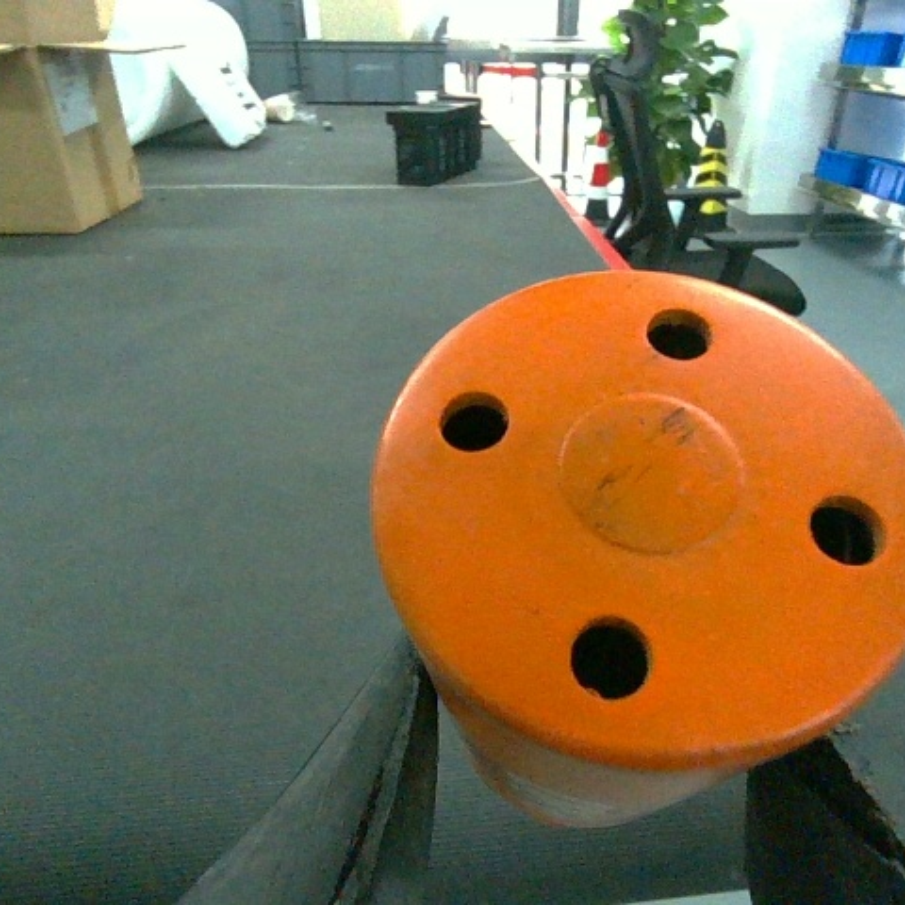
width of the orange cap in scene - 47 millimetres
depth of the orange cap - 62 millimetres
